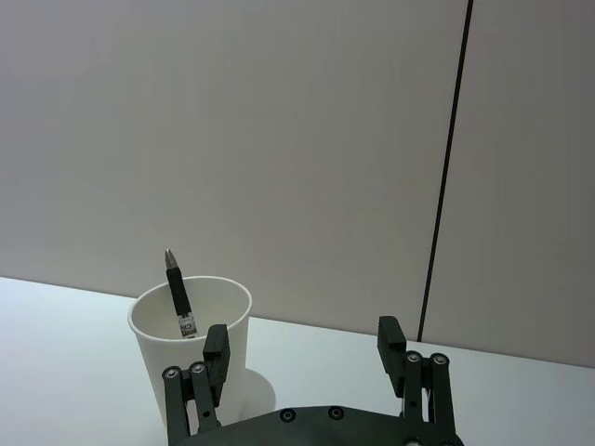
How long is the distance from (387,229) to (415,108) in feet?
0.397

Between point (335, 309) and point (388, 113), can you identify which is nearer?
point (388, 113)

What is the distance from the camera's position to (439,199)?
0.353 metres

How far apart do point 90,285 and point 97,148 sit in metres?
0.199

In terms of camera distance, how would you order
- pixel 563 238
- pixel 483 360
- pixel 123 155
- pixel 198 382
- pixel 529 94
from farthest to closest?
pixel 123 155
pixel 483 360
pixel 563 238
pixel 529 94
pixel 198 382

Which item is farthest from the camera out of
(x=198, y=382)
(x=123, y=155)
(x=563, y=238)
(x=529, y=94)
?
(x=123, y=155)

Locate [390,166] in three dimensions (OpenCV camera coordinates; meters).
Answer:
(0.093, -0.055, 0.352)

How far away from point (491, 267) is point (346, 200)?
159 millimetres

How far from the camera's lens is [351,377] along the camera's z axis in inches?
14.09

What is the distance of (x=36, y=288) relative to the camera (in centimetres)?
50.7

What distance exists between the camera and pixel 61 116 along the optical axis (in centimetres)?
41.9

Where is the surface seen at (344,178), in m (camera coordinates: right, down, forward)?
(0.050, -0.045, 0.367)

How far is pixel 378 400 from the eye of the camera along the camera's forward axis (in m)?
0.330

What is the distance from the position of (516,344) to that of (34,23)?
615 mm

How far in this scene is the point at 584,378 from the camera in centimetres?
34.4

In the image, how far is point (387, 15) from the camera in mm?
308

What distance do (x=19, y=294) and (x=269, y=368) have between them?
37.3 centimetres

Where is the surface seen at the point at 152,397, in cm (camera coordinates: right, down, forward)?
(-13.3, 16.3, 33.9)

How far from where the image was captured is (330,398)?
0.334m

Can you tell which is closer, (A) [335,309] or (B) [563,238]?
(B) [563,238]

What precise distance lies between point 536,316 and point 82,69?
0.544m

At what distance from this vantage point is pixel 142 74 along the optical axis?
0.378 m

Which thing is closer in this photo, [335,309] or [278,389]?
[278,389]
